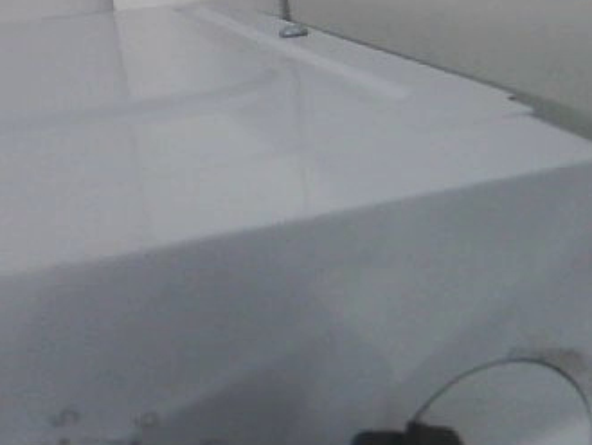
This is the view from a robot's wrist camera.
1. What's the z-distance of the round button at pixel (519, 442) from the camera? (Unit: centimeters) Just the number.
14.1
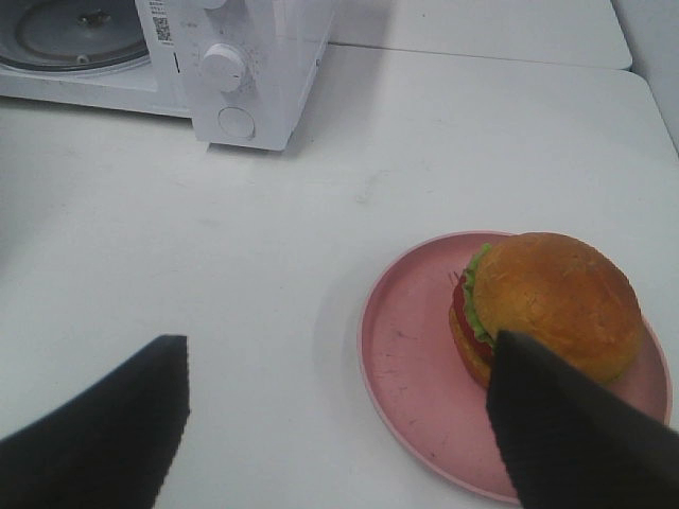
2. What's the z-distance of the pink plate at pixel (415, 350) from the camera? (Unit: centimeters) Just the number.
39.6
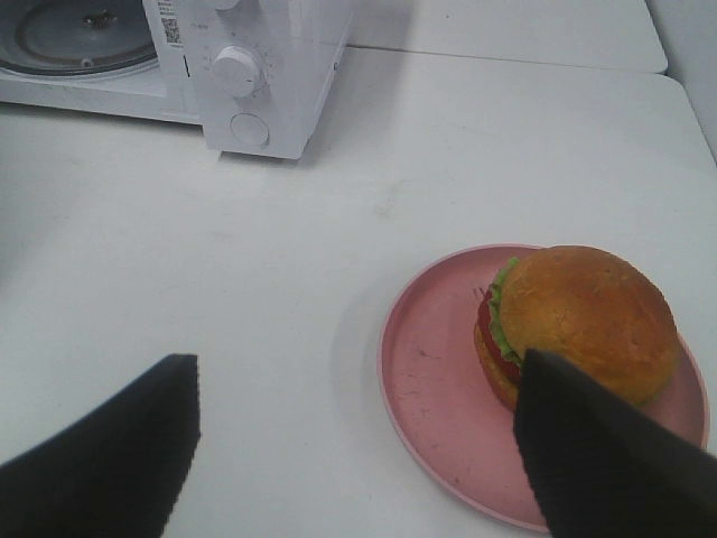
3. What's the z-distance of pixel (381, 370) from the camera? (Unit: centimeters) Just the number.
37.3
